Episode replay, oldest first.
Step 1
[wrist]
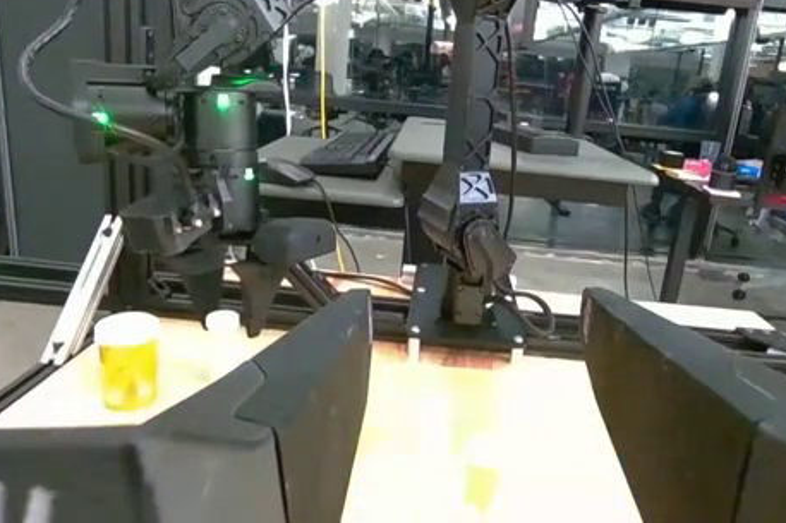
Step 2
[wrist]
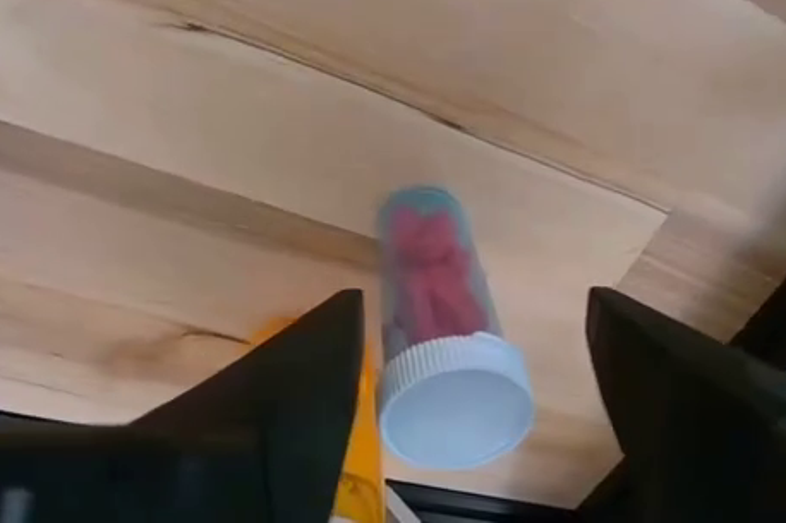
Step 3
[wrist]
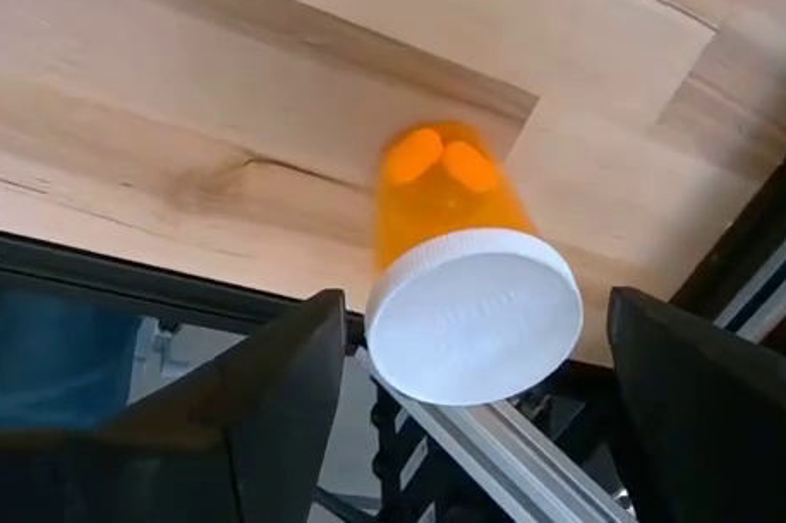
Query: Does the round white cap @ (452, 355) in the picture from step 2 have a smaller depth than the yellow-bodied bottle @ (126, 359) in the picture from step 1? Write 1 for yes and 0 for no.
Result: 1
